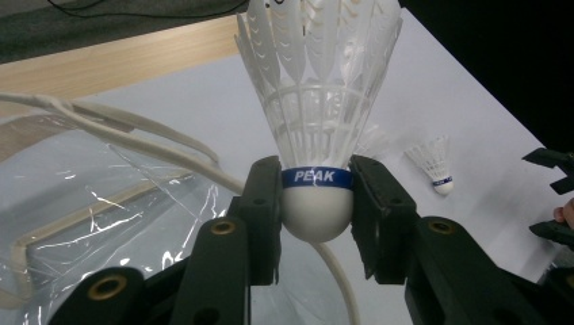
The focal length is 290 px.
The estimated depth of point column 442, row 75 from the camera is 54.1 cm.
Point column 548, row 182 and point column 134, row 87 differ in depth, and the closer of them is point column 134, row 87.
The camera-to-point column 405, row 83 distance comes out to 50.7 cm.
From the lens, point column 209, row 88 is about 39.9 cm away.
